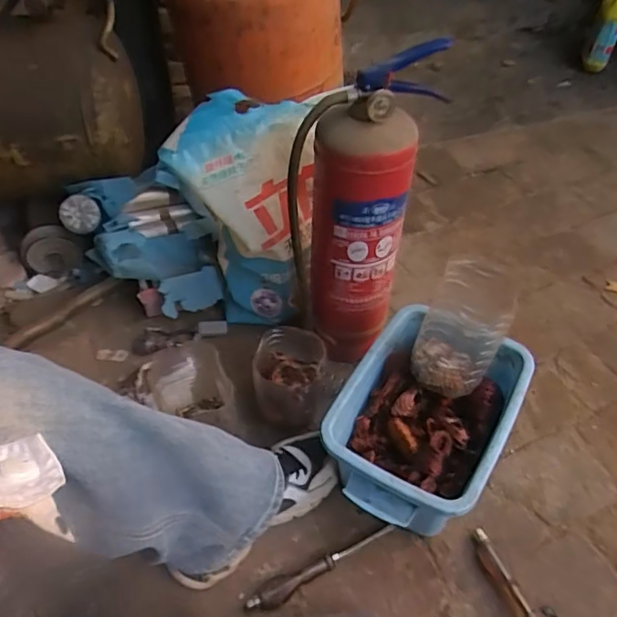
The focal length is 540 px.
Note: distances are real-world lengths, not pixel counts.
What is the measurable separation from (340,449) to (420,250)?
1.770ft

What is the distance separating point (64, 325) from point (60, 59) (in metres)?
0.428

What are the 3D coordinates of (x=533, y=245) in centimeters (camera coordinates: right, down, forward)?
(44.7, -12.6, 107.5)

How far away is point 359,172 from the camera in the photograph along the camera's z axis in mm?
628

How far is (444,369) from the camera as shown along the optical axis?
2.247 feet

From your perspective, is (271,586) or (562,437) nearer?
(271,586)

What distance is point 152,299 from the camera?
3.000ft

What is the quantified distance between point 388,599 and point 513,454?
27.1 cm

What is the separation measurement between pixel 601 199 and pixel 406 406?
2.501 ft

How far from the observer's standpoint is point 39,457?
0.260m

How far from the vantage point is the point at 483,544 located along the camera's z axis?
27.27 inches

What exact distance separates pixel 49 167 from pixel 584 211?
102.9 cm

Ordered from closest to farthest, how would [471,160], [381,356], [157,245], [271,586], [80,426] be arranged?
[80,426] < [271,586] < [381,356] < [157,245] < [471,160]

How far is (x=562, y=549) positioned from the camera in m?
0.700

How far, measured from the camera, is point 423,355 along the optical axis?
0.702 metres

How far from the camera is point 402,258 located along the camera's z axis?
105.8 centimetres

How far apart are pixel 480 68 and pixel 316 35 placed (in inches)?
29.50

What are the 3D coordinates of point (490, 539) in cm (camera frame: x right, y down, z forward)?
(23.7, 30.1, 70.6)

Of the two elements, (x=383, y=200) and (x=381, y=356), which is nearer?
(x=383, y=200)

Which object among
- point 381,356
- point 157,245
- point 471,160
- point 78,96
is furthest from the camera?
point 471,160

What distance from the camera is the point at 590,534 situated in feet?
2.334

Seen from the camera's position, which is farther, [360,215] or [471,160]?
[471,160]

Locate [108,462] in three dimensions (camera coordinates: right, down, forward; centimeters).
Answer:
(-14.6, 11.2, 39.6)
